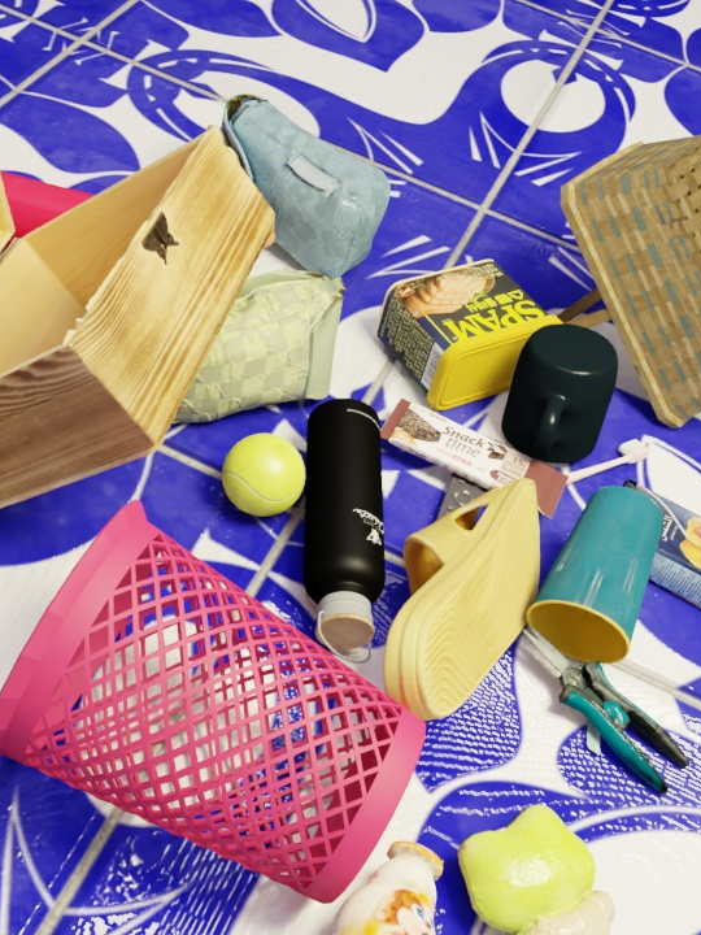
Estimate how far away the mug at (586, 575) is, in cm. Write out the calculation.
Edge pixels: (624, 486), (574, 659)
True size: about 13.7 cm
Size in the image = sqrt((624 - 574)^2 + (659 - 486)^2) = 180 px
Focal length: about 1190 px
Depth = focal length * true size / size in the image = 1190 * 13.7 / 180 = 90.6 cm
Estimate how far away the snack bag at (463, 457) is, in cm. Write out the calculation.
Edge pixels: (388, 417), (560, 499)
True size: about 16.0 cm
Size in the image = sqrt((560 - 388)^2 + (499 - 417)^2) = 191 px
Depth = focal length * true size / size in the image = 1190 * 16.0 / 191 = 99.7 cm
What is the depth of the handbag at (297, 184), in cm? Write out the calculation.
Edge pixels: (222, 123), (383, 218)
True size: about 18.0 cm
Size in the image = sqrt((383 - 222)^2 + (218 - 123)^2) = 187 px
Depth = focal length * true size / size in the image = 1190 * 18.0 / 187 = 114.5 cm
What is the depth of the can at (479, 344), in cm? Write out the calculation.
Edge pixels: (393, 284), (510, 386)
True size: about 14.2 cm
Size in the image = sqrt((510 - 393)^2 + (386 - 284)^2) = 155 px
Depth = focal length * true size / size in the image = 1190 * 14.2 / 155 = 109.0 cm
